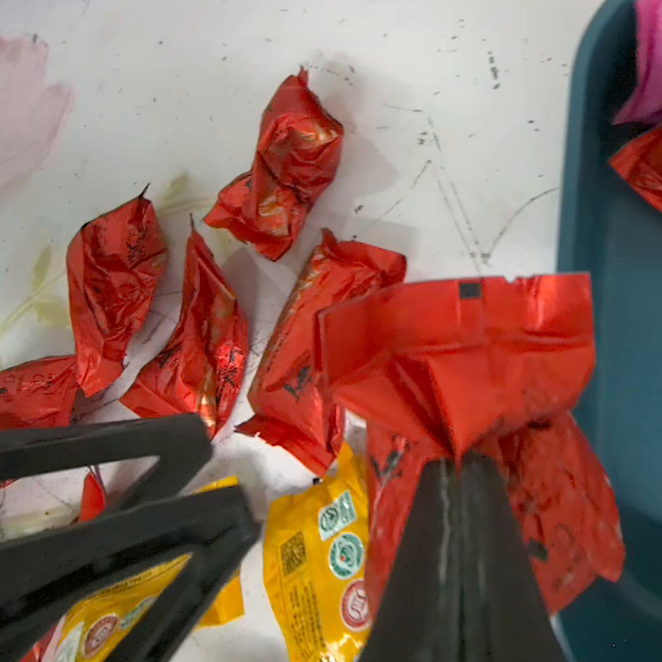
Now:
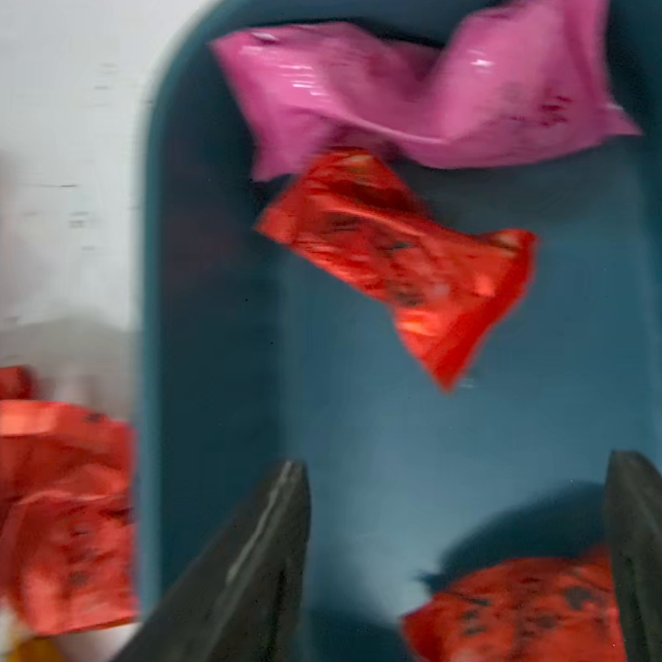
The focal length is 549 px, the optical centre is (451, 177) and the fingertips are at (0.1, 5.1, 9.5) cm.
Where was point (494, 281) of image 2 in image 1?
out of view
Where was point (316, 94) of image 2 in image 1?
out of view
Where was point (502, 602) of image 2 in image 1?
out of view
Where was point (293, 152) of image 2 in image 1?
[659, 101]
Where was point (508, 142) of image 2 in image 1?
out of view
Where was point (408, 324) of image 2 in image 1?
out of view
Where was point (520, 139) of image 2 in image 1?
out of view
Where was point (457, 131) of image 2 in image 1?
out of view
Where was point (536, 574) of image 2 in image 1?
out of view
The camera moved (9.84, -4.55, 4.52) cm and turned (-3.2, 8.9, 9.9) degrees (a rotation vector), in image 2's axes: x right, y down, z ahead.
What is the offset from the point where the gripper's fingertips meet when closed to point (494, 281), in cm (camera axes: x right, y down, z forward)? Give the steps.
Same point in image 1: out of view, so can't triangulate
Depth ≈ 18.0 cm
Right of the camera ≈ 1.4 cm
Down from the camera ≈ 3.2 cm
From the fingertips = (right, down, depth) − fingertips = (1.4, 3.2, 18.0) − (0.1, 5.1, 9.5) = (1.3, -1.9, 8.5) cm
Would the fingertips close on that exact spot? no
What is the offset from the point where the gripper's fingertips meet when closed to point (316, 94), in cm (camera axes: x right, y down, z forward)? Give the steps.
Same point in image 1: out of view, so can't triangulate
Depth ≈ 16.6 cm
Right of the camera ≈ -4.1 cm
Down from the camera ≈ -2.3 cm
From the fingertips = (right, down, depth) − fingertips = (-4.1, -2.3, 16.6) − (0.1, 5.1, 9.5) = (-4.2, -7.4, 7.1) cm
Would the fingertips close on that exact spot? no
